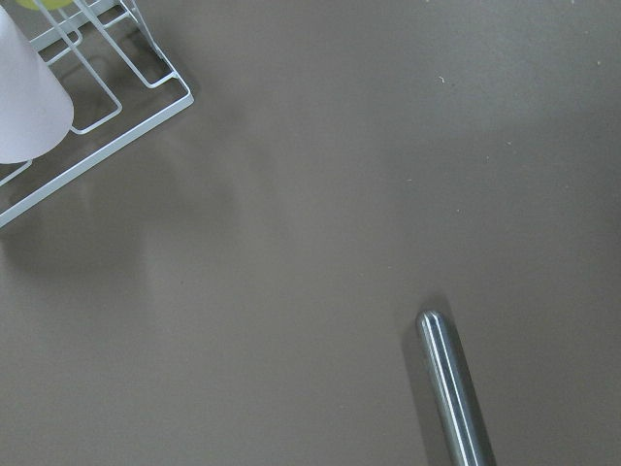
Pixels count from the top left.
<question>How do the spot at pixel (119, 437) and the spot at pixel (364, 166) compare, which is closer to the camera?
(A) the spot at pixel (364, 166)
(B) the spot at pixel (119, 437)</question>
<answer>B</answer>
